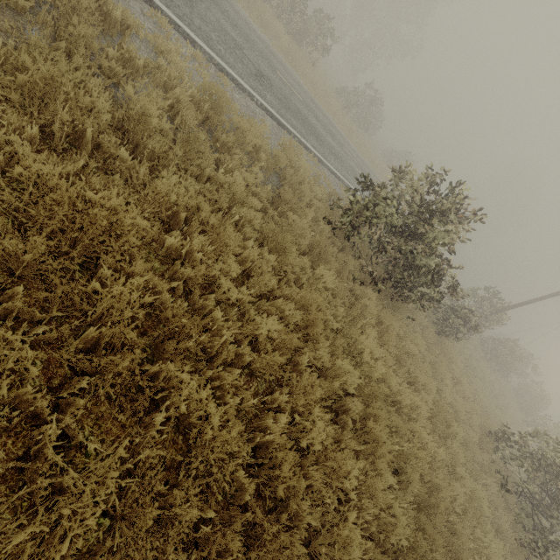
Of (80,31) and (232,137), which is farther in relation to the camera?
(232,137)

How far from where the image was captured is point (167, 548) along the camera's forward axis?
2.03 meters

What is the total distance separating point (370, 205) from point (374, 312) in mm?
2773

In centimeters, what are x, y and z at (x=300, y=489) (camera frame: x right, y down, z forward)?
(25, 251, 335)

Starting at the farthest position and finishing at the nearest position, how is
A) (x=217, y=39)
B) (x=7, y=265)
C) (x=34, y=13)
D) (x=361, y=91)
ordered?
(x=361, y=91), (x=217, y=39), (x=34, y=13), (x=7, y=265)

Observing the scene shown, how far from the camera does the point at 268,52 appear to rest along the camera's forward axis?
38.5 feet

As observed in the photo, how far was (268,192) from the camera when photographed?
6.44 m

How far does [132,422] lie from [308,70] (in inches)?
832

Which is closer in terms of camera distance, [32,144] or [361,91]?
[32,144]

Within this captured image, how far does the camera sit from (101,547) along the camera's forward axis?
199 cm

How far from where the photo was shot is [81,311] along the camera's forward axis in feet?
8.64

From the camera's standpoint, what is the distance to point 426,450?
6.29 meters

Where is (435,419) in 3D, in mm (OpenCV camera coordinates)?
(4238, 3808, 7641)

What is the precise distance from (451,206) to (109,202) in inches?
294

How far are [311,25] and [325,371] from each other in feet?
76.7

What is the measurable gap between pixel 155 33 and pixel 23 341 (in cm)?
614

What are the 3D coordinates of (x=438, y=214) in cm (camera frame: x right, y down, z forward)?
(415, -170, 732)

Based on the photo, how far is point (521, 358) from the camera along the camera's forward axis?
22812mm

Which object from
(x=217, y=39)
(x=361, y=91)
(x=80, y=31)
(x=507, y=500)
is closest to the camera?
(x=80, y=31)

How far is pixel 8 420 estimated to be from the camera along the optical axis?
198 centimetres

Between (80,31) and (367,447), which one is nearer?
(80,31)

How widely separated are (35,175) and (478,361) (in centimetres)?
2333

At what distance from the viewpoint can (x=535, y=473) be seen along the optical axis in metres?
9.05
